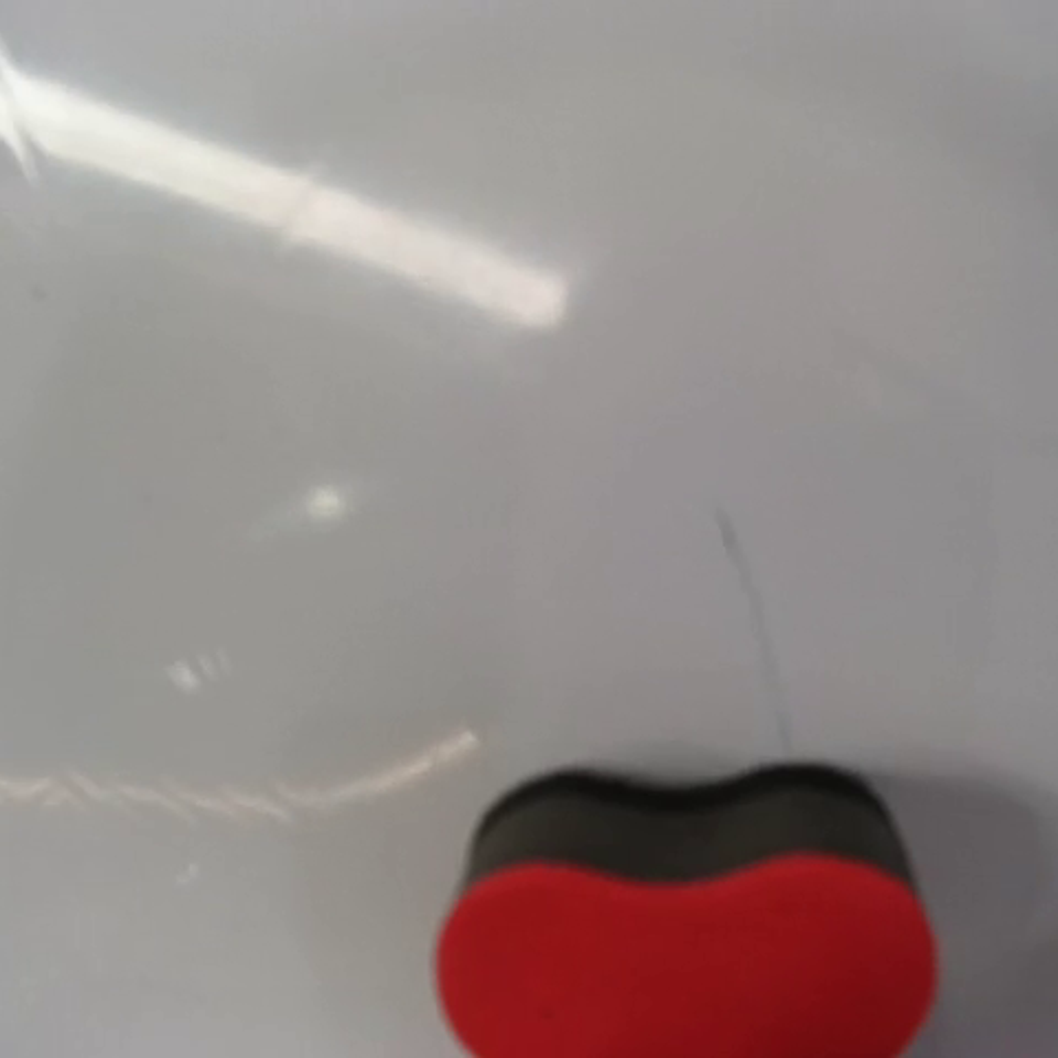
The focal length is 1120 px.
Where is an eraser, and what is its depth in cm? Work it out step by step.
Pixel: (684, 937)
Endpoints: (450, 911), (924, 911)
Apparent size = 924 - 450 = 474 px
Real size: about 3.9 cm
Distance from the camera = focal length * real size / apparent size = 1120 * 3.9 / 474 = 9.2 cm
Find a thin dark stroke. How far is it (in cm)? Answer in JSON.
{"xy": [730, 534], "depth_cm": 10.1}
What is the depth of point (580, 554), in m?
0.10
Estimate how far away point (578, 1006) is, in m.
0.09
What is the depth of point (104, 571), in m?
0.10
